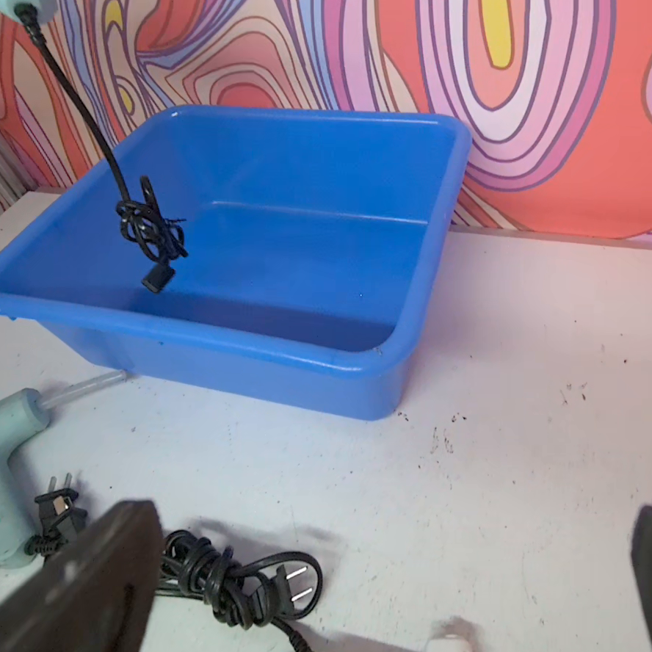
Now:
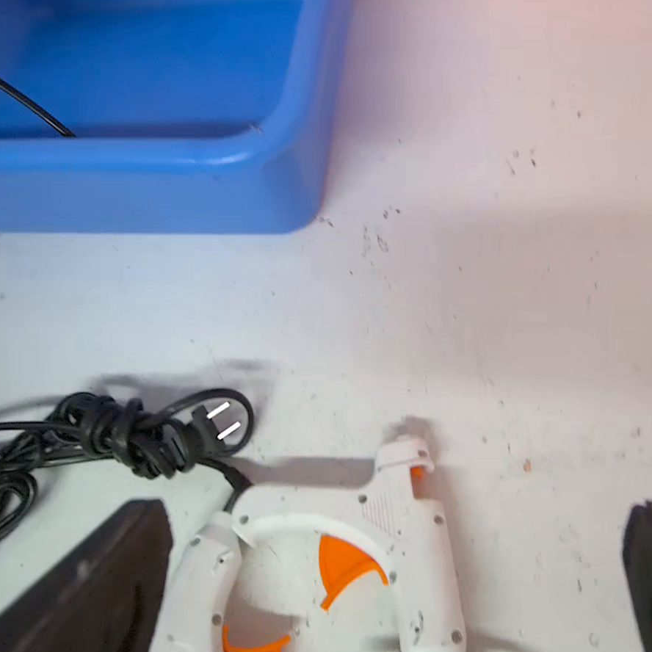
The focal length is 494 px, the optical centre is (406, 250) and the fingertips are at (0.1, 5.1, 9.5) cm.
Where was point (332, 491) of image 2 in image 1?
out of view
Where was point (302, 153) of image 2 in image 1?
[399, 364]
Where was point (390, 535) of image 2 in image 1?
out of view
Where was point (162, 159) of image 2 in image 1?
[306, 360]
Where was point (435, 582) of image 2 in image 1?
out of view
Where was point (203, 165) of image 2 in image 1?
[332, 369]
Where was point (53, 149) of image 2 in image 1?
[224, 337]
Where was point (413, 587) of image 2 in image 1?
out of view
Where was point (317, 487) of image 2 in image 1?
out of view
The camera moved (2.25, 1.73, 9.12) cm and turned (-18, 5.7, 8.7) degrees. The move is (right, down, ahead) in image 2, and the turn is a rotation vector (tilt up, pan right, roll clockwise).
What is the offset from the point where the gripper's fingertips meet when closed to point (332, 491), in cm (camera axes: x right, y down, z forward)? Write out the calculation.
Match in image 1: out of view, so can't triangulate
Estimated depth ≈ 26.6 cm
Right of the camera ≈ -4.0 cm
Down from the camera ≈ 12.1 cm
From the fingertips = (right, down, depth) − fingertips = (-4.0, 12.1, 26.6) − (0.1, 5.1, 9.5) = (-4.1, 7.0, 17.1) cm
Between the fingers? no
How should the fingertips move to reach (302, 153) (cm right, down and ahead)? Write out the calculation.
Match in image 1: (399, 364)
Lens distortion: small, but non-square pixels can throw off triangulation
Estimated depth ≈ 30.4 cm
Right of the camera ≈ -6.3 cm
Down from the camera ≈ -5.5 cm
From the fingertips = (right, down, depth) − fingertips = (-6.3, -5.5, 30.4) − (0.1, 5.1, 9.5) = (-6.4, -10.6, 20.9) cm
Between the fingers? no
